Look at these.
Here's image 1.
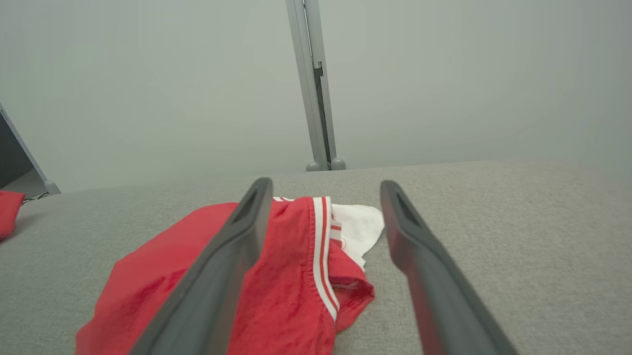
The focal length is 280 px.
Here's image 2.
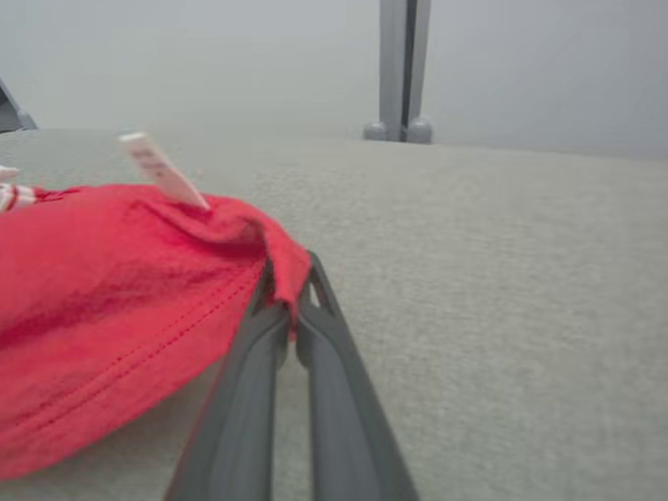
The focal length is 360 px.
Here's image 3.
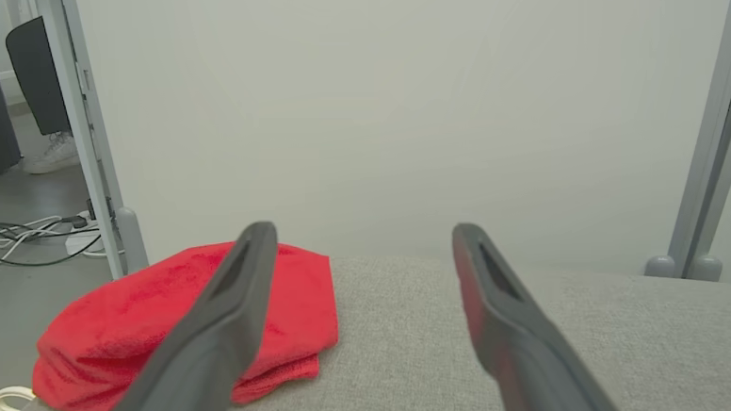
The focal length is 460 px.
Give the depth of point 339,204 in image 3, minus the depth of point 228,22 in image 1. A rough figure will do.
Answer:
7in
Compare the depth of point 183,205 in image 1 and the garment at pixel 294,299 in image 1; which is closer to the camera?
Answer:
the garment at pixel 294,299 in image 1
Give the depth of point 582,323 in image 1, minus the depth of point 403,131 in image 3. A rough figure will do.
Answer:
-21in
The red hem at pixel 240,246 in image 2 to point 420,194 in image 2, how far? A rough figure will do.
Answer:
6in
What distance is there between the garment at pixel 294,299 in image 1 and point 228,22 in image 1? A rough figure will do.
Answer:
25in
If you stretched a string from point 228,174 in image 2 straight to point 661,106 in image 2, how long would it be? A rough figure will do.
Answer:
22in
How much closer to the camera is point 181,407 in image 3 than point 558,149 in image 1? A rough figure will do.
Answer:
23in
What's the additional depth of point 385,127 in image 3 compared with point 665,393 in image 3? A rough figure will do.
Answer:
17in
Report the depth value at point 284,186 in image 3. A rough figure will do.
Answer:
32in
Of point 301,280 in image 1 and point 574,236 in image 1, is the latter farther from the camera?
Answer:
yes
